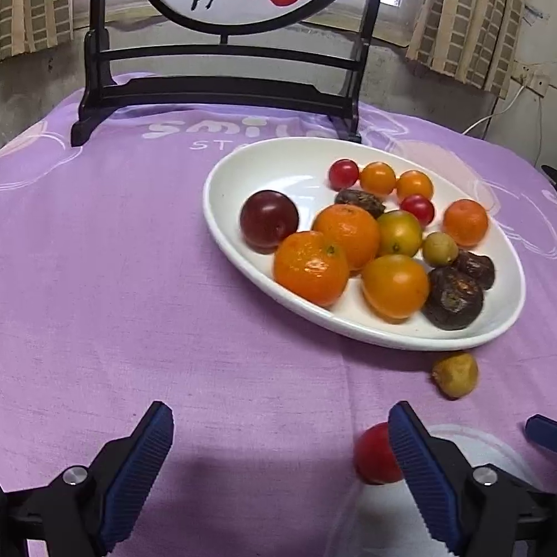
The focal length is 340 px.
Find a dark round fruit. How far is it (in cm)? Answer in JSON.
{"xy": [267, 218], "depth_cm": 20.4}
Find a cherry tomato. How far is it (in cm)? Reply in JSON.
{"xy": [416, 205], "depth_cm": 26.3}
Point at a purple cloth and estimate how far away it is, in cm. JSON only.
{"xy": [72, 283], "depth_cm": 19.3}
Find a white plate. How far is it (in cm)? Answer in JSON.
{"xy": [292, 167], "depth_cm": 29.6}
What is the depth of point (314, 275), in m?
0.174
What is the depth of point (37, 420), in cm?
13.8
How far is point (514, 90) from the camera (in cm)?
77.0
